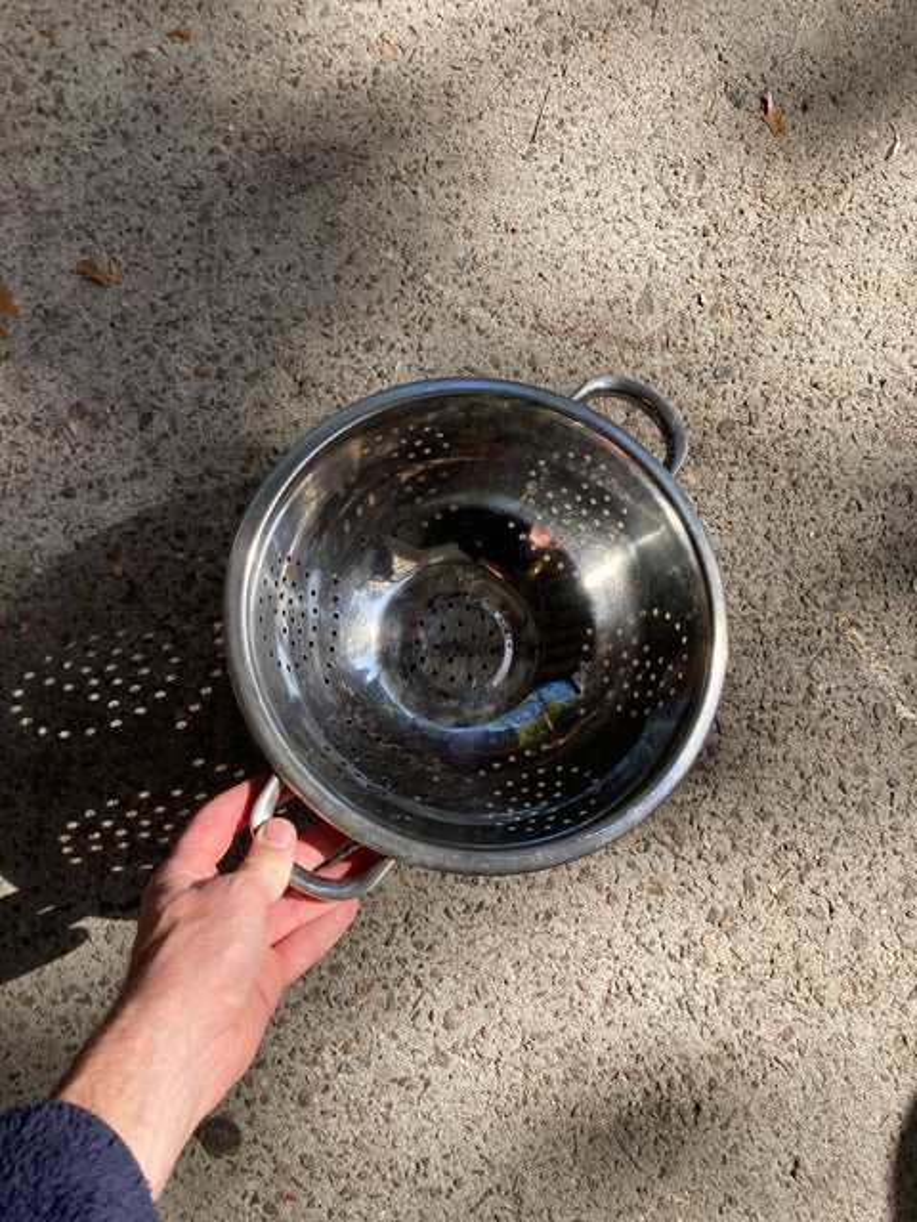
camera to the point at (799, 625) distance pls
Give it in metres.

0.788 metres from the camera.

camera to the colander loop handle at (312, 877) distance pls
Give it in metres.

0.635 metres from the camera.

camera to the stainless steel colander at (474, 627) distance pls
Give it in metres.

0.740 metres from the camera.

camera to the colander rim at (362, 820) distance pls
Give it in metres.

0.608 metres from the camera.

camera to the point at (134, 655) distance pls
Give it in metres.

0.735 metres from the camera.

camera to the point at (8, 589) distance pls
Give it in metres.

0.732 metres from the camera.

